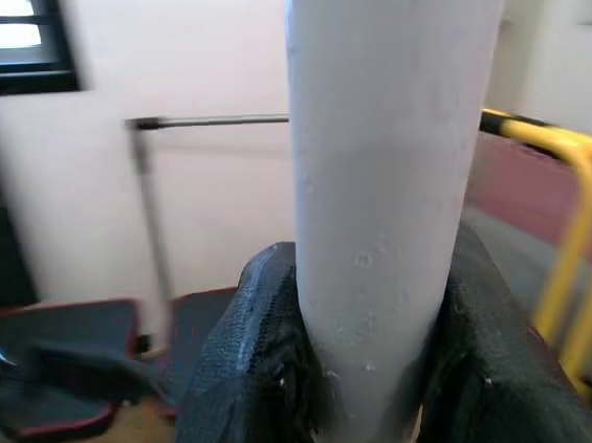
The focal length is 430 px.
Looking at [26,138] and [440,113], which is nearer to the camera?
[440,113]

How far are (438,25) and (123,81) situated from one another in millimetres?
981

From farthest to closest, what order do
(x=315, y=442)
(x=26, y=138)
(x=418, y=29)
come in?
(x=26, y=138)
(x=315, y=442)
(x=418, y=29)

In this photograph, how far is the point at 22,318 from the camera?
2.885 feet

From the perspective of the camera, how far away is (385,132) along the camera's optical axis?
5.9cm

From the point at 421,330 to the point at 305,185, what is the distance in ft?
0.095

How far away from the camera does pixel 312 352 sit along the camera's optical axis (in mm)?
67

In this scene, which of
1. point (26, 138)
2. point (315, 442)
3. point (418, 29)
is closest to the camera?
point (418, 29)

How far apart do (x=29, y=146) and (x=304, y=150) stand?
1045 millimetres

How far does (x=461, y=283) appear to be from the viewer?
0.067 meters

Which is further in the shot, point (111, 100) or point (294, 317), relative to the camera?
point (111, 100)

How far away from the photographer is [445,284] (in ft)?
0.220

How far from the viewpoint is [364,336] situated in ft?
0.209

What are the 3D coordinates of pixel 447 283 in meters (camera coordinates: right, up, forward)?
(0.025, -0.010, 0.069)

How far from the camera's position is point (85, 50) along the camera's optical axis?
34.37 inches

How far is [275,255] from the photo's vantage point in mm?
78

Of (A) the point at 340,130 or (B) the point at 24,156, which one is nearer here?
(A) the point at 340,130

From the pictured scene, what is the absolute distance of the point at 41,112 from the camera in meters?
0.902

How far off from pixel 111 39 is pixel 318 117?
97.0 cm

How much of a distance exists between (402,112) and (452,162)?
10 mm

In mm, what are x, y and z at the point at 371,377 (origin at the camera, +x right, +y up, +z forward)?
(12, -25, 68)

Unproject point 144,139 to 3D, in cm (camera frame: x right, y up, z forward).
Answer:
(-34.7, 18.8, 97.5)
